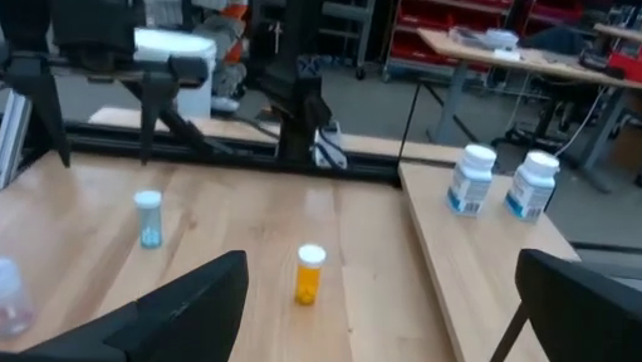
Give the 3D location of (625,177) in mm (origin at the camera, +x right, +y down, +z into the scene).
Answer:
(2387, -26, 3040)

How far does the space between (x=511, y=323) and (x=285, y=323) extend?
0.21 meters

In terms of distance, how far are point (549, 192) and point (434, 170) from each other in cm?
17.0

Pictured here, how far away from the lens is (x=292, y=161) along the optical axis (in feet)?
2.12

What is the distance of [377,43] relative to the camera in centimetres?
457.7

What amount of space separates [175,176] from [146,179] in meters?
0.04

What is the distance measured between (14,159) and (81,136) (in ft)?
0.34

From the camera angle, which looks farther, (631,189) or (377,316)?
(631,189)

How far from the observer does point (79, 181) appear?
1.817ft

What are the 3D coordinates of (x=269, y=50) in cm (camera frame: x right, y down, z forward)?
(-45.2, -115.2, 367.4)

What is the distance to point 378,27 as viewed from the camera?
4.50 m

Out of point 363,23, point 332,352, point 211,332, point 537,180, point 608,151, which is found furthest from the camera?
point 363,23

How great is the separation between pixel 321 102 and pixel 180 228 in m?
0.26

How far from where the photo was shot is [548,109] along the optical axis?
303.1 centimetres

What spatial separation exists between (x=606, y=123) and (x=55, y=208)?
3.42 meters

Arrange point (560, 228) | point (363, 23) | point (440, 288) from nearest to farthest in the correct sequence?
point (440, 288)
point (560, 228)
point (363, 23)

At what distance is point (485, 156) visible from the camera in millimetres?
490

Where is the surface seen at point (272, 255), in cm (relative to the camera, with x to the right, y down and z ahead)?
(-5.6, 8.7, 47.4)

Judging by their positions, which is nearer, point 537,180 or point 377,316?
point 377,316

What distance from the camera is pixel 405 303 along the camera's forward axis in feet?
1.42

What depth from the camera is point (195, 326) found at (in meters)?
0.08

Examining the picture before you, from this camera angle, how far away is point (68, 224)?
47.5 centimetres

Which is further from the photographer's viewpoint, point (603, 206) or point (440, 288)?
point (603, 206)
